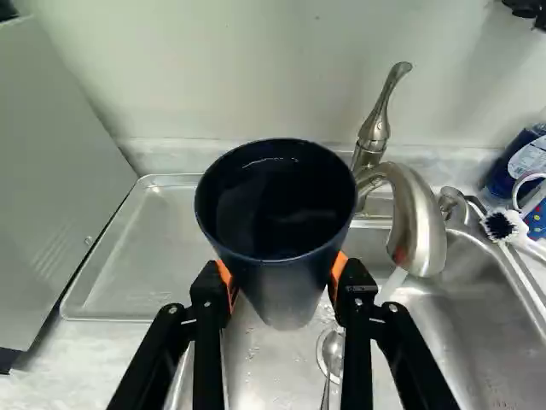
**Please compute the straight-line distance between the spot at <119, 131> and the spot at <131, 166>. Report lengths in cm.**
8.0 centimeters

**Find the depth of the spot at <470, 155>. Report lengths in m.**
0.436 meters

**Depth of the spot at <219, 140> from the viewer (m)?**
0.444 meters

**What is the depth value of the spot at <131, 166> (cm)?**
47.1 centimeters

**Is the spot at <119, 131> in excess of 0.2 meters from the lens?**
yes

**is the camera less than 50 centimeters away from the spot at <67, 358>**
yes

